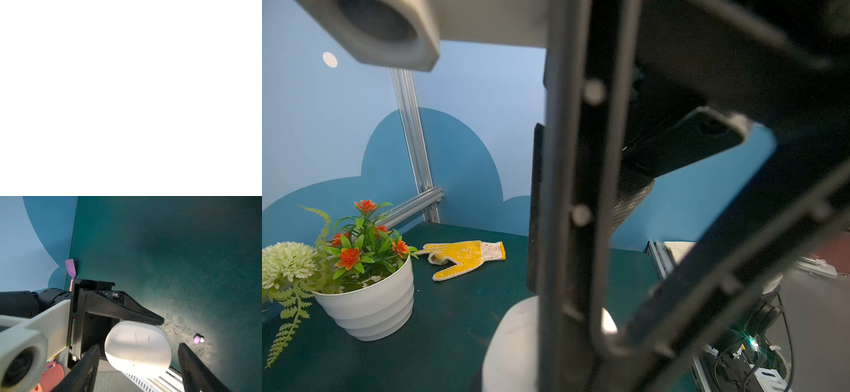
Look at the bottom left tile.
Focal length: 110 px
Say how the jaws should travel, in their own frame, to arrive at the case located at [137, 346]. right 0.3 cm, up 0.0 cm and forward 0.2 cm
